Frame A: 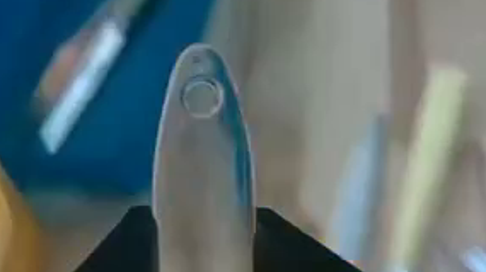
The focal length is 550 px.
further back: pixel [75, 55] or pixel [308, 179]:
Pixel [75, 55]
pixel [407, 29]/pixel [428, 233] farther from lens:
Pixel [407, 29]
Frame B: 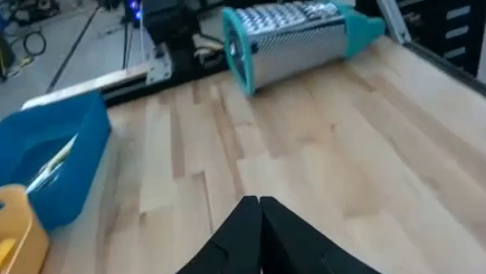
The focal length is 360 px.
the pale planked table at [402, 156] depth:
408mm
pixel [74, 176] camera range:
459mm
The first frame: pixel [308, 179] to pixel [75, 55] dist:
197mm
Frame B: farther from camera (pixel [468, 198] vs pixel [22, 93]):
Pixel [22, 93]
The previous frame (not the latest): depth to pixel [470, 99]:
312mm
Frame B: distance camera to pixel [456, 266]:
295mm
